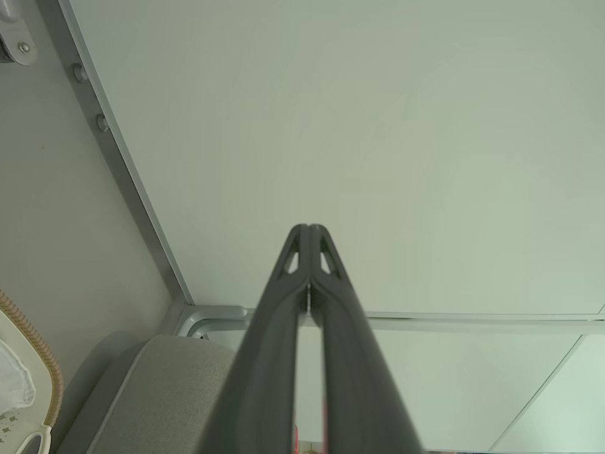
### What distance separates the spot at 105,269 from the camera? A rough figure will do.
66 cm.

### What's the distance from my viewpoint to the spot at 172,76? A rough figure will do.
53 cm.

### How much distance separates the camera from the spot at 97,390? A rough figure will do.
62 cm.

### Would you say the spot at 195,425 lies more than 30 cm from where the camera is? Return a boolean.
True

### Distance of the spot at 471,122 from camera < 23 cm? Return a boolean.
False

